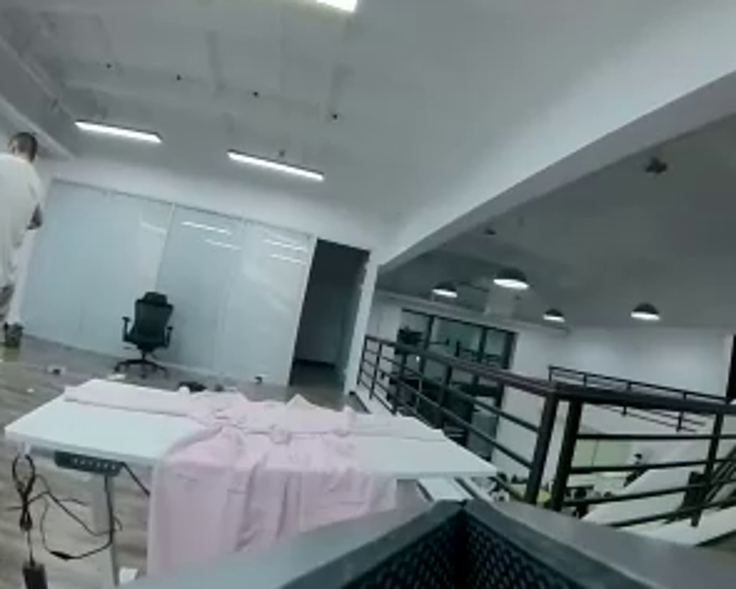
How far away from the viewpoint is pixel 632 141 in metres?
1.384

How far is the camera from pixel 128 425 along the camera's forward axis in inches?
32.66

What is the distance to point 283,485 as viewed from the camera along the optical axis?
2.496 feet

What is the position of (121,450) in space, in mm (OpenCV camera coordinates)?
(-515, 302, 700)

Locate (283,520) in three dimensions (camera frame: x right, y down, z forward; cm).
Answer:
(-20.1, 47.9, 74.7)

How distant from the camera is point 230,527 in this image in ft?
2.332

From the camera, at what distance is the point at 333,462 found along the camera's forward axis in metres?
0.832

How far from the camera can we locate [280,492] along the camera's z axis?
2.479 feet

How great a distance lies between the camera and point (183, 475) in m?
0.708

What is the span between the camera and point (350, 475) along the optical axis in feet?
2.637

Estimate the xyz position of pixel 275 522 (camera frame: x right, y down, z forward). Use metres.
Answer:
(-0.216, 0.481, 0.740)

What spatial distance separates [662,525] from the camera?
172.5 centimetres
